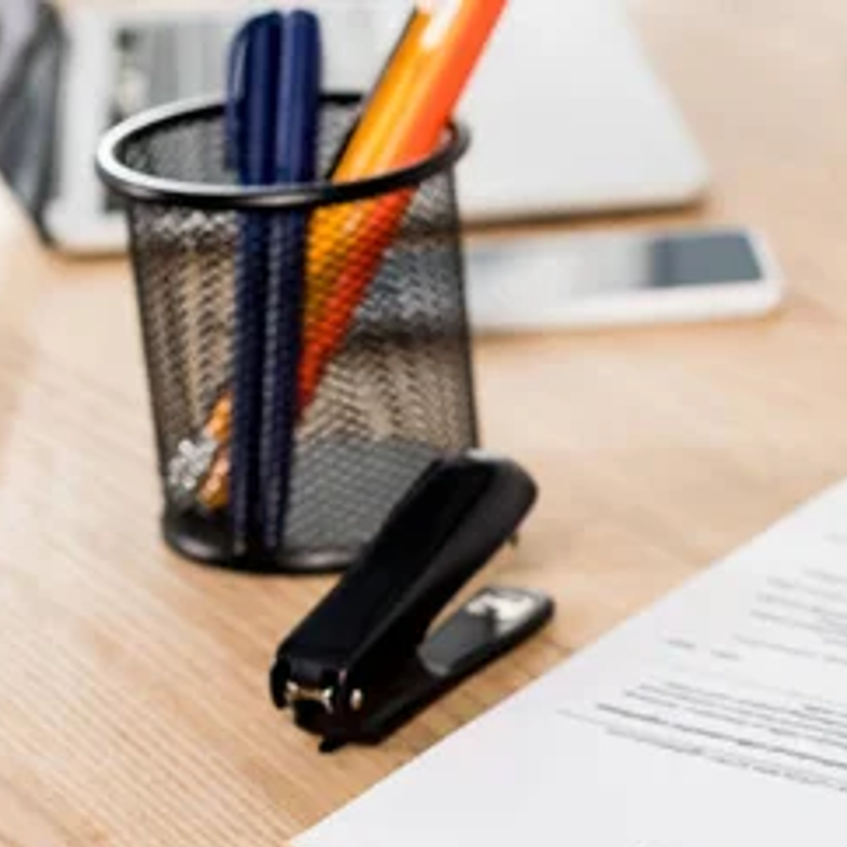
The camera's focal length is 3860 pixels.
the blue pen at pixel (253, 260) size along longest axis - 13.5 centimeters.
the mesh pen holder grip opening - 8.3 centimeters.
nearer of the white smartphone and the mesh pen holder - The mesh pen holder.
length estimate for the pen at pixel (292, 264) - 13.6 centimeters.
